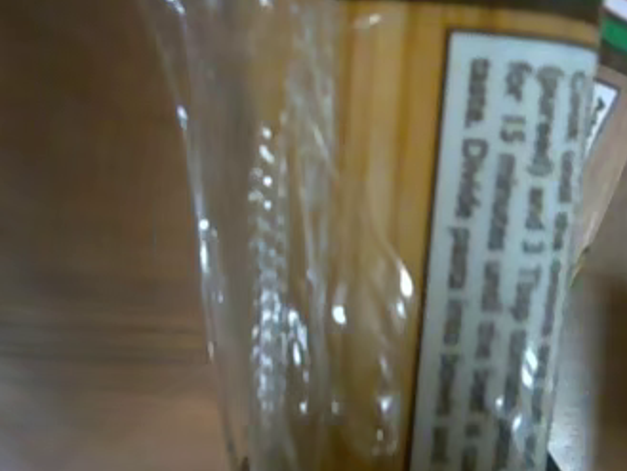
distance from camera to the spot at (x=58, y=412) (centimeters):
25.0
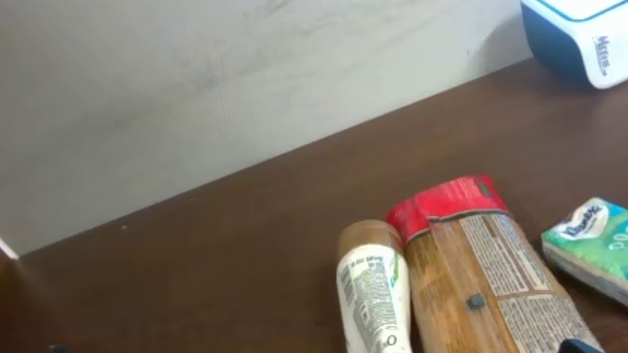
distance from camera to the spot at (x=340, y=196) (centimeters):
49.3
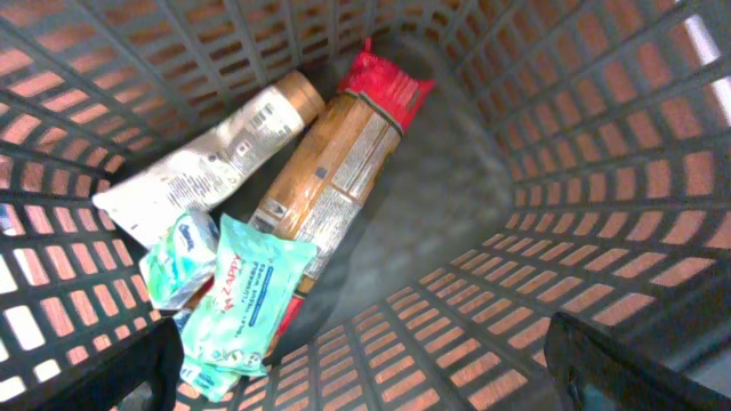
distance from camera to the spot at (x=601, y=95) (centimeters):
24.6
